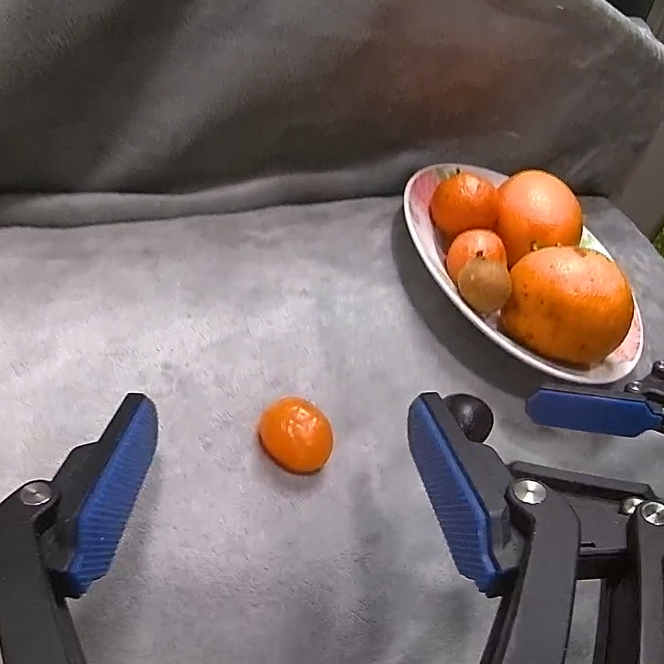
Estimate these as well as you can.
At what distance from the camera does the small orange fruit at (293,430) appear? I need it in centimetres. 15.3 cm.
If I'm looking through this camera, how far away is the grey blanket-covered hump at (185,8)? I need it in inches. 7.0 in.
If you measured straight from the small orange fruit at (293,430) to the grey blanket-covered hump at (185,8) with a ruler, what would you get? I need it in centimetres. 18.1 cm.
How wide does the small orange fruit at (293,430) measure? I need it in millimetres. 28 mm.
